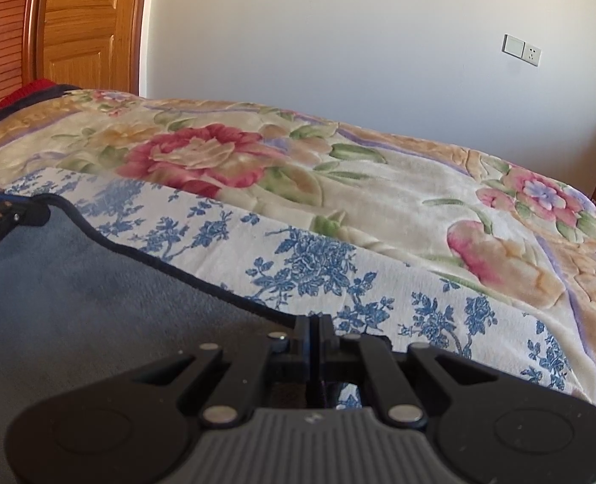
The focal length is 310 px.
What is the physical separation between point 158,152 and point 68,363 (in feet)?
1.364

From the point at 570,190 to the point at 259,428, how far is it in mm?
758

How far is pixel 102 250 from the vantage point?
8.36 inches

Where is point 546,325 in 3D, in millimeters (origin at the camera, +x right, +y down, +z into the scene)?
(219, 74, 207)

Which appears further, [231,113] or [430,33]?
[430,33]

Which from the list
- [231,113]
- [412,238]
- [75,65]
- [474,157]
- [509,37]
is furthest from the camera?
[75,65]

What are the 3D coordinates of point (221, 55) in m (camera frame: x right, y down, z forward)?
(-0.406, -0.958, 1.384)

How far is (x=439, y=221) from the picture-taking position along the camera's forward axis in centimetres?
36.3

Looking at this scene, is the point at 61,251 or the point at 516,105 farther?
the point at 516,105

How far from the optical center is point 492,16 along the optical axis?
33.78 inches

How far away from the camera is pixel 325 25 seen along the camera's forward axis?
1.151 m

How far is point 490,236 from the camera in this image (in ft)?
1.141

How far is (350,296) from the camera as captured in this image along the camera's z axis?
218mm

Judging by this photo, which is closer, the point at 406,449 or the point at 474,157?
the point at 406,449

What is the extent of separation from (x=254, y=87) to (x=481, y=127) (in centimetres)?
108.4

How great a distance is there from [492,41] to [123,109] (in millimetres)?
1362

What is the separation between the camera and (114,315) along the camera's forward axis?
165mm

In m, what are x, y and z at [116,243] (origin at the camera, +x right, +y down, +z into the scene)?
(-0.145, 0.000, 0.222)

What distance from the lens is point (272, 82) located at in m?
1.379

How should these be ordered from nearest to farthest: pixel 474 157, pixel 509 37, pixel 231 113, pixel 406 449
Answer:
pixel 406 449
pixel 474 157
pixel 231 113
pixel 509 37

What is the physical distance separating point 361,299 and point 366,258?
42 millimetres

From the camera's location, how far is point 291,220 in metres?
0.300

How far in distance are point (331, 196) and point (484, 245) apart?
0.201 meters
